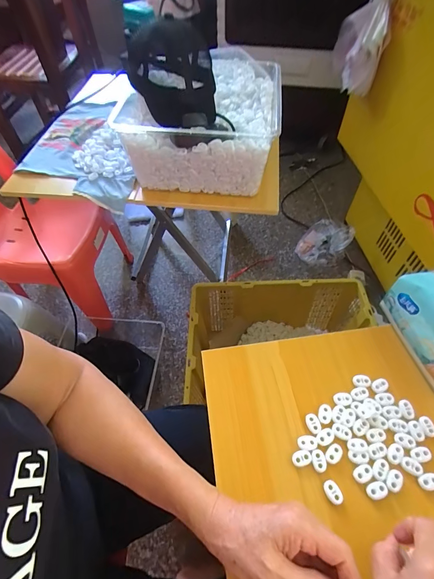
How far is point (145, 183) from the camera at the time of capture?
0.624m

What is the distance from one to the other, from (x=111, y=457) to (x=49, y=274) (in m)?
0.651

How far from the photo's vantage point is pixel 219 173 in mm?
573

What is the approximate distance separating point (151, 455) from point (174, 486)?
0.036 metres

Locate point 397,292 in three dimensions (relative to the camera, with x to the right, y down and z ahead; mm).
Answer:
(246, 5, 412)

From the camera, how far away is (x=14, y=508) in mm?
190

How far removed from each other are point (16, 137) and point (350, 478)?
7.081ft

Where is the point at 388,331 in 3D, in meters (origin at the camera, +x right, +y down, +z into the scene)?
(0.249, 0.061, 0.437)

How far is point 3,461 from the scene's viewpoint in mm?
192

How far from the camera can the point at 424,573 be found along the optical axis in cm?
23.2

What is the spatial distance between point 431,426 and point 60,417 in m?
0.427

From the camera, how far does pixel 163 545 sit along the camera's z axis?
71.3cm

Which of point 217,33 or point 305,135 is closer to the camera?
point 217,33

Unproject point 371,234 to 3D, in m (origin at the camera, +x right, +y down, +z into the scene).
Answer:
(0.624, -0.222, 1.220)

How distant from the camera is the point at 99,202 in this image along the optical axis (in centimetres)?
62.4

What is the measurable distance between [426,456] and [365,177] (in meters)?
1.015

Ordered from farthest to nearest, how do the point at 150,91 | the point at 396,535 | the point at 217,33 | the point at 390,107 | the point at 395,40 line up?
the point at 217,33
the point at 390,107
the point at 395,40
the point at 150,91
the point at 396,535

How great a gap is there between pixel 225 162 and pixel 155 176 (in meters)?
0.151

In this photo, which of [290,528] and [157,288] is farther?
[157,288]

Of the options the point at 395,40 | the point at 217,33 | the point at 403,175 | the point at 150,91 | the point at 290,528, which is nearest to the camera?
the point at 290,528

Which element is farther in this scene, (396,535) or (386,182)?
(386,182)

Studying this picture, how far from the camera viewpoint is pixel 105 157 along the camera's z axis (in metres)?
0.679

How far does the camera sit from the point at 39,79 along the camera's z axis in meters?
1.278
